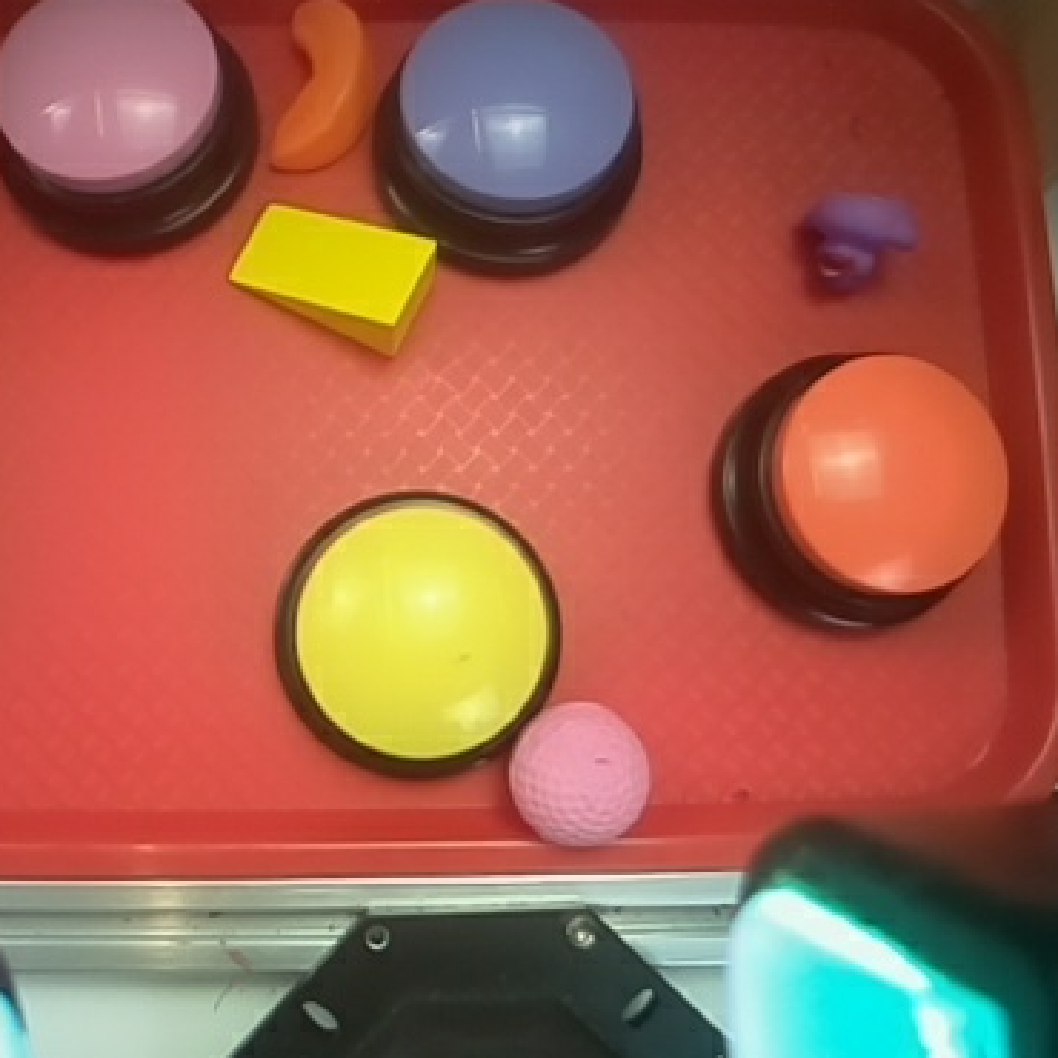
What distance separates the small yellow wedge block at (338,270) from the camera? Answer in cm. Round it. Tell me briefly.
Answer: Around 28 cm.
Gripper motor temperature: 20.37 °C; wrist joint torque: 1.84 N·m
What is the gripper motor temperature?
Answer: 20.37 °C
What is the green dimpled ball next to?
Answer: The dimpled ball is pink, not green, and it is next to the yellow button.
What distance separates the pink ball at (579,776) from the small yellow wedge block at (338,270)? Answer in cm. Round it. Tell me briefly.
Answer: Close to 17 cm.
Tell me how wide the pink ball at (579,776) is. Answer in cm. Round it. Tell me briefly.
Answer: Around 4 cm, I'd say.
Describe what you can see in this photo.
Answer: A red tray holds four domed buttons with black bases, coloured pink, blue, yellow and orange. Also on it are a yellow wedge block, a curved orange piece, a small purple object and a pink dimpled ball. Part of a black gripper and a bright turquoise shape show at the bottom.
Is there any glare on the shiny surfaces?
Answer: Yes, bright reflections on the domes
